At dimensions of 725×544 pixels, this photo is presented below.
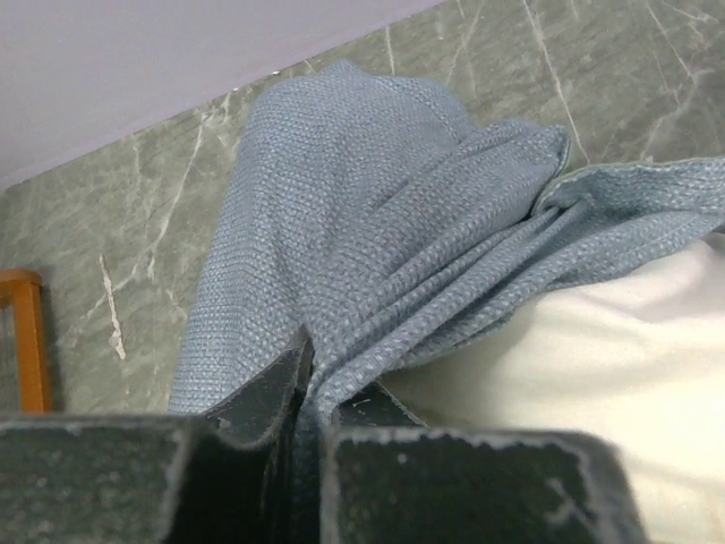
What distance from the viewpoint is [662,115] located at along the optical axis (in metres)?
0.448

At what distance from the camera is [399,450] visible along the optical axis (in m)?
0.033

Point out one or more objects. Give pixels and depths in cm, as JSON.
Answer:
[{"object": "pillow", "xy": [658, 374], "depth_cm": 12.3}, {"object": "pillowcase", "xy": [375, 204], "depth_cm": 15.5}]

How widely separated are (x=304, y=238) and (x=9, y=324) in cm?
40.5

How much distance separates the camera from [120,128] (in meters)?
0.483

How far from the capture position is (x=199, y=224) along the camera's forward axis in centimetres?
44.4

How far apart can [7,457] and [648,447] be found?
5.25 inches

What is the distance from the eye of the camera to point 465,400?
0.133m

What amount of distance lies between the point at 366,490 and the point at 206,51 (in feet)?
1.641

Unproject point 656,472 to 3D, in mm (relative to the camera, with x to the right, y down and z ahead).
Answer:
(72, 49, 121)

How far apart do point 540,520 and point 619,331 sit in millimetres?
108

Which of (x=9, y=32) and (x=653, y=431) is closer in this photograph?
(x=653, y=431)

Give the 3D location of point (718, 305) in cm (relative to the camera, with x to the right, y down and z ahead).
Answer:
(9.2, 0.9, 12.9)

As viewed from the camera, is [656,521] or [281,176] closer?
[656,521]

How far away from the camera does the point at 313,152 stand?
175 mm

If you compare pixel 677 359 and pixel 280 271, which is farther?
pixel 280 271

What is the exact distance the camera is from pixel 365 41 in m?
0.506

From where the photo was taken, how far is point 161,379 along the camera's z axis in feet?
1.300
